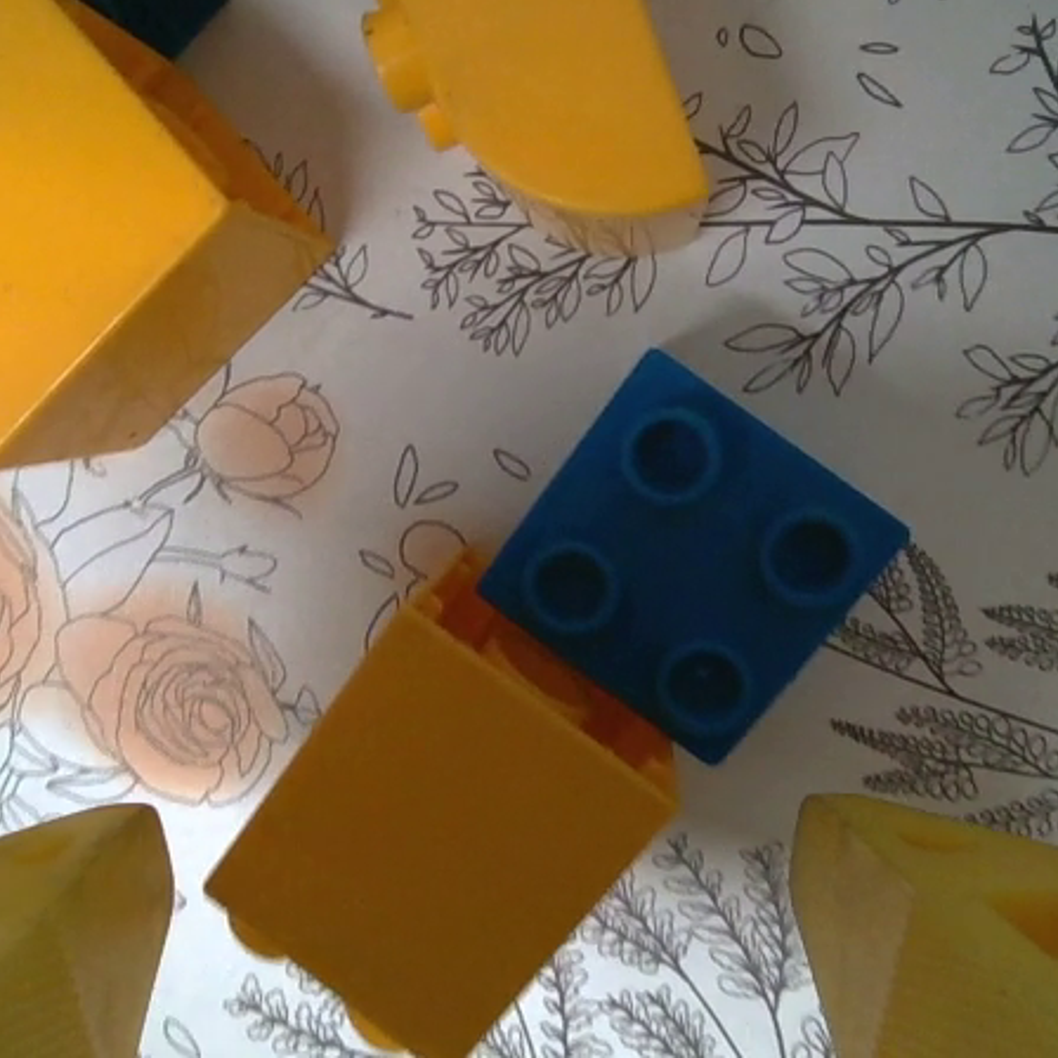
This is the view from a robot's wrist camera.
1. Is the blue block at pixel <690, 556> narrow enough to fit in the gripper, which opens to 0.05 metres?
A: Yes
B: No
A
2. The blue block at pixel <690, 556>: which way does the yellow-orange lego at pixel <50, 242> have to move to get there, right or left?
A: right
B: left
A
3. In the photo, compared with the blue block at pixel <690, 556>, is the yellow-orange lego at pixel <50, 242> down or up?
A: up
B: down
A
